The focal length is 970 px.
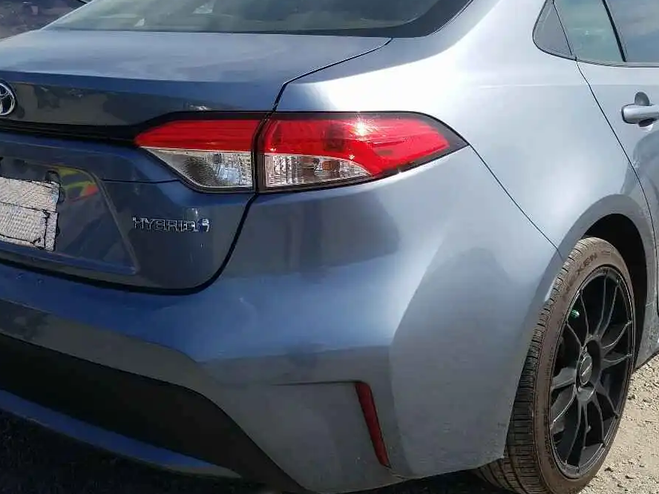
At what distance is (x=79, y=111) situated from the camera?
2.06 m

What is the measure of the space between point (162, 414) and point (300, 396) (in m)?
0.30

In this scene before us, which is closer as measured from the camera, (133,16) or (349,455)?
(349,455)

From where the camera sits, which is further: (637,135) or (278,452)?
(637,135)

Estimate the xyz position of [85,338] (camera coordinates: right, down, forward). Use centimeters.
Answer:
(-51, 19, 206)

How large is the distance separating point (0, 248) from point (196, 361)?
0.63 m

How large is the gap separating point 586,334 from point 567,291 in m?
0.29

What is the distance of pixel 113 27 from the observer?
267 cm

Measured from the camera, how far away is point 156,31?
251 centimetres

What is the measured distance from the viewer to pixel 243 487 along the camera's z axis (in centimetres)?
279

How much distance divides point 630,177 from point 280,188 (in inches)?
45.2

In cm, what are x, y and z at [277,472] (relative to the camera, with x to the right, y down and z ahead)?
(-11, 47, 205)

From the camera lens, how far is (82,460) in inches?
114

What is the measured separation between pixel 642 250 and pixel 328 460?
1238mm

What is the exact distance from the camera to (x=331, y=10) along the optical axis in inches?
96.2

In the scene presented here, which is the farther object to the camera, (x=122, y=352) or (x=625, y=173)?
(x=625, y=173)

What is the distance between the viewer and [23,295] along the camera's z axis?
217 cm

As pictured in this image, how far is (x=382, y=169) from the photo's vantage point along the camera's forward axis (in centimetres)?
197

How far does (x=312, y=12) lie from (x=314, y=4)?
6 centimetres

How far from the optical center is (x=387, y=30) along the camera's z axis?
2257mm

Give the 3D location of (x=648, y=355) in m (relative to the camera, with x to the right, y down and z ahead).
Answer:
(1.01, 0.34, 3.05)
